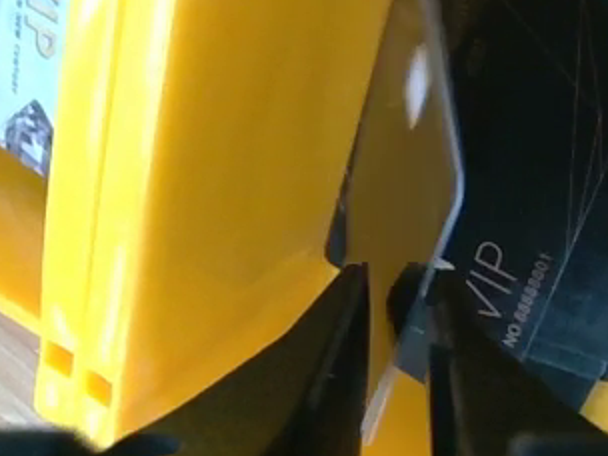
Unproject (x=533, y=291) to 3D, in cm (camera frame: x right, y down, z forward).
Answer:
(4.9, 1.3, 17.9)

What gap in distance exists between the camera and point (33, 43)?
23.3 cm

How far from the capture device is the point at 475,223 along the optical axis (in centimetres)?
17.8

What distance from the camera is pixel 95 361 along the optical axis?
0.16 meters

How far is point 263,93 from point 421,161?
0.151ft

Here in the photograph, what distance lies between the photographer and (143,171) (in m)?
0.13

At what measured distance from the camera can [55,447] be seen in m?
0.04

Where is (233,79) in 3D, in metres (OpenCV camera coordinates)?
(-0.010, -0.023, 0.135)

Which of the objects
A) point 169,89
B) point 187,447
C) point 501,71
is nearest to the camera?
point 187,447

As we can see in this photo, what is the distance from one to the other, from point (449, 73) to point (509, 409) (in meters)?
0.10

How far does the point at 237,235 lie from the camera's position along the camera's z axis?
16.0 centimetres

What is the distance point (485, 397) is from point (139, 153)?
69mm

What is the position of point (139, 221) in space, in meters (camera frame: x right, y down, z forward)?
(-0.025, -0.001, 0.139)

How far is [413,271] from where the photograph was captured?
0.607ft

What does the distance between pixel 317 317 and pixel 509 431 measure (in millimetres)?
44

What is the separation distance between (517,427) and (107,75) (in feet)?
0.27

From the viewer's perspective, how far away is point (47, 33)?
229 millimetres

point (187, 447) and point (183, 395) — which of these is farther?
point (183, 395)

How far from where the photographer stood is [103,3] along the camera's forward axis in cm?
12.6

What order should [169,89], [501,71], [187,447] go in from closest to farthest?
[187,447] → [169,89] → [501,71]

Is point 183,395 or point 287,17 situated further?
point 183,395

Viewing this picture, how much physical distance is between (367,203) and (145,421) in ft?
0.21

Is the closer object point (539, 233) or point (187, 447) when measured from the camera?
point (187, 447)
